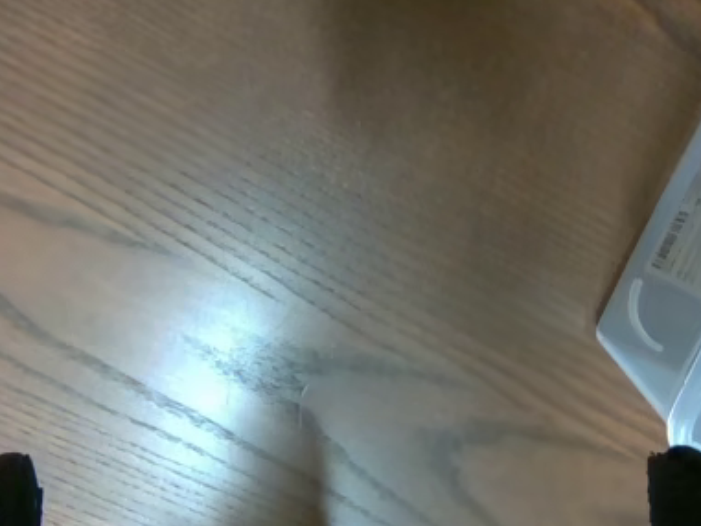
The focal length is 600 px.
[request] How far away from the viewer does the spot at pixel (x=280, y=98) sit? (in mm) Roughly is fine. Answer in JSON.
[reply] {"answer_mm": 263}
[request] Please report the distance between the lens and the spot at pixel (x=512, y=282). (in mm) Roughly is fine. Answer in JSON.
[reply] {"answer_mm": 282}
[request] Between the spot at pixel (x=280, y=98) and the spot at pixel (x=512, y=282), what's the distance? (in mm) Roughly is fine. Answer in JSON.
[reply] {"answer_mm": 136}
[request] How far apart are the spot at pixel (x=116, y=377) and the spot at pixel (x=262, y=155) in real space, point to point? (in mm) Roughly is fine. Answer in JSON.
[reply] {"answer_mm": 130}
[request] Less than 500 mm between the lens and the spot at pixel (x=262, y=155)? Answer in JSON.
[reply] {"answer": true}
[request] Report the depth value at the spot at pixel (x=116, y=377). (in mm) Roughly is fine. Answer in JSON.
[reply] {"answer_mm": 292}
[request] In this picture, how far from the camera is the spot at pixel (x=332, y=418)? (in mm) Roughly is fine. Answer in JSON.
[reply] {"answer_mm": 297}
